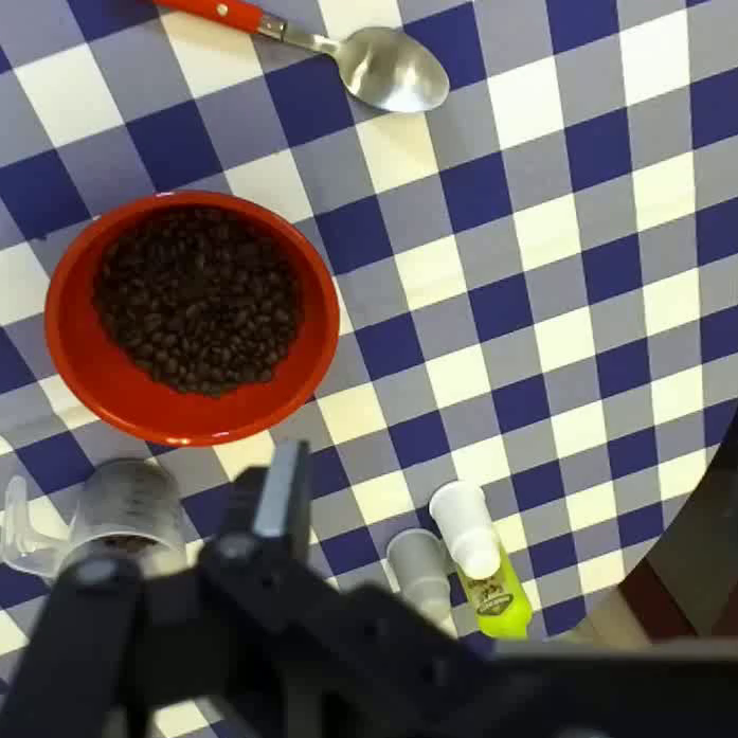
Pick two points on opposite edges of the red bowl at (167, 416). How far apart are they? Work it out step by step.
Real span ≈ 15.6 cm
Edge pixels: (45, 318), (338, 318)
Span in pixels = 338 − 45 = 293 px
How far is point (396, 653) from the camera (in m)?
0.086
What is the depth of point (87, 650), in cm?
9.0
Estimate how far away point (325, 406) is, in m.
0.545
